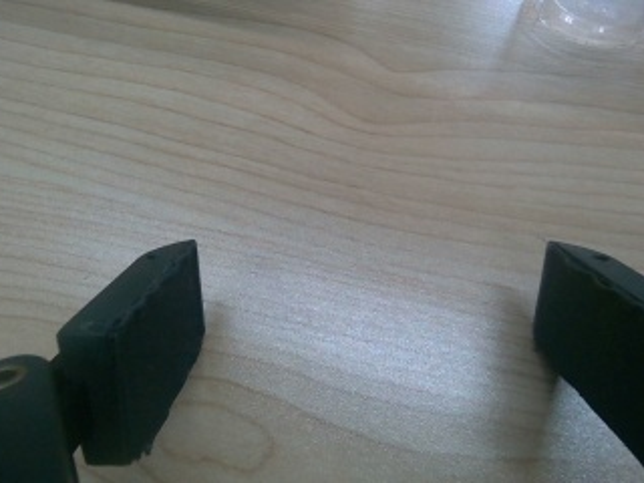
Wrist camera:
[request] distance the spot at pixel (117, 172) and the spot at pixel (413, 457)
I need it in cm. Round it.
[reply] 11 cm
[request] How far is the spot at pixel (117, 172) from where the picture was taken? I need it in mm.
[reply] 128 mm
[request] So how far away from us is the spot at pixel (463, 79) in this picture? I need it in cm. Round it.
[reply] 14 cm
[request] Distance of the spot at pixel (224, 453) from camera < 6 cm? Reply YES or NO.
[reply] NO
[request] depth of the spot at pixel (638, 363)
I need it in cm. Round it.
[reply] 6 cm
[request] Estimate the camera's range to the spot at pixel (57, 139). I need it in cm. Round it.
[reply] 13 cm
